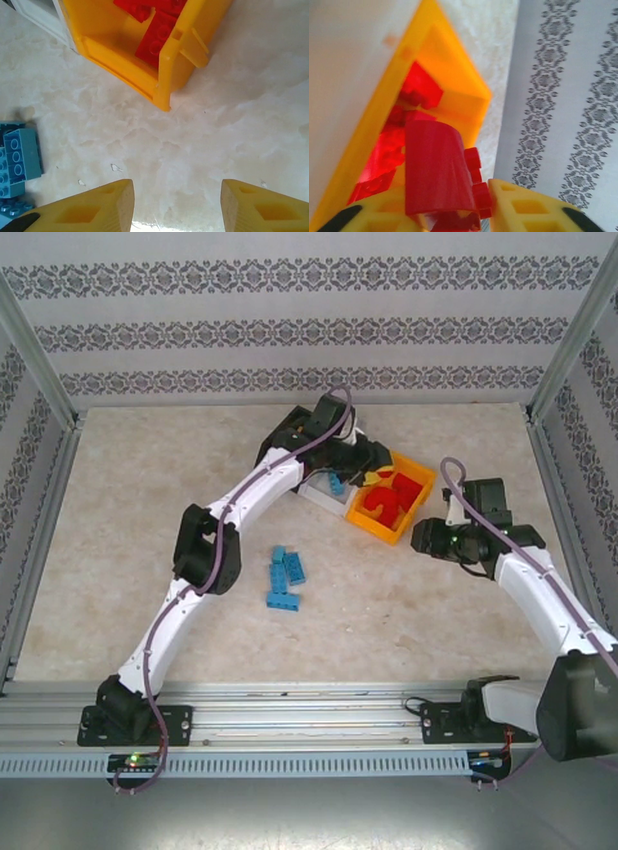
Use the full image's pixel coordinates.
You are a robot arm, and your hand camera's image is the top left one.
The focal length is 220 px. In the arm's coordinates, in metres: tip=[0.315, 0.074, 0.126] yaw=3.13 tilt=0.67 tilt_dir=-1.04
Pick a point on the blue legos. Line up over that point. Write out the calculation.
Blue legos: at (14, 155)
Where the gripper would land: (225, 158)
Error right in the image ~ -0.255 m
Error up in the image ~ -0.006 m
Image right, in the arm's axes = (cos(yaw), sin(yaw)) = (cos(3.13), sin(3.13)) = (-1.000, 0.012)
Image up, in the arm's axes = (-sin(yaw), cos(yaw)) = (-0.012, -1.000)
Move = error right * image right + error up * image up = -0.255 * (-1.000, 0.012) + (-0.006) * (-0.012, -1.000) = (0.255, 0.003) m
Goal = tip + move = (0.315, 0.074) + (0.255, 0.003) = (0.570, 0.077) m
Distance to move = sqrt(0.255**2 + 0.003**2) = 0.255 m
Already lined up (within 0.02 m)? 0.255 >= 0.02, so no
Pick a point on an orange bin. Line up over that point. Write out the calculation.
Orange bin: at (109, 54)
Where the gripper would land: (225, 158)
Error right in the image ~ -0.094 m
Error up in the image ~ 0.095 m
Image right, in the arm's axes = (cos(yaw), sin(yaw)) = (cos(3.13), sin(3.13)) = (-1.000, 0.012)
Image up, in the arm's axes = (-sin(yaw), cos(yaw)) = (-0.012, -1.000)
Move = error right * image right + error up * image up = -0.094 * (-1.000, 0.012) + 0.095 * (-0.012, -1.000) = (0.093, -0.096) m
Goal = tip + move = (0.315, 0.074) + (0.093, -0.096) = (0.408, -0.022) m
Distance to move = sqrt(0.093**2 + (-0.096)**2) = 0.134 m
Already lined up (within 0.02 m)? 0.134 >= 0.02, so no
